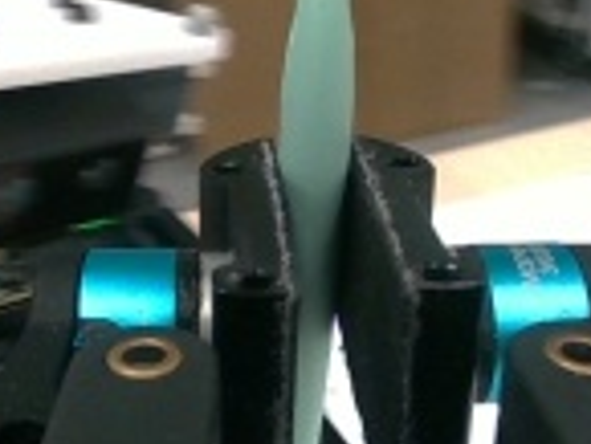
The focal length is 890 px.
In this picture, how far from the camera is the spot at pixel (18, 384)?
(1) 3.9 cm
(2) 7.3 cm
(2) 7.3 cm
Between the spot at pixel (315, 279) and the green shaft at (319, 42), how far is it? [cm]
3.0 cm
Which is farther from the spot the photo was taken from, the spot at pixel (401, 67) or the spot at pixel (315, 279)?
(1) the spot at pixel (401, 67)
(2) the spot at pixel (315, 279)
(1) the spot at pixel (401, 67)
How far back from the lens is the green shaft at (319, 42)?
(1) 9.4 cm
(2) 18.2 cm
(1) 9.4 cm
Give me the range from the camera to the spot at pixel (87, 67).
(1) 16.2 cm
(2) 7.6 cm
(1) 16.2 cm
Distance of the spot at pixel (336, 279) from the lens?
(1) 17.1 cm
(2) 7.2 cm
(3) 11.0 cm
(3) 11.0 cm
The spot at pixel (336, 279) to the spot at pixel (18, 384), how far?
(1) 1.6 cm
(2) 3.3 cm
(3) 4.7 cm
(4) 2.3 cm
(3) 4.7 cm
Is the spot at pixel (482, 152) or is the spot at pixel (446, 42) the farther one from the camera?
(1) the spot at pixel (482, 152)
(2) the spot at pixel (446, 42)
(2) the spot at pixel (446, 42)
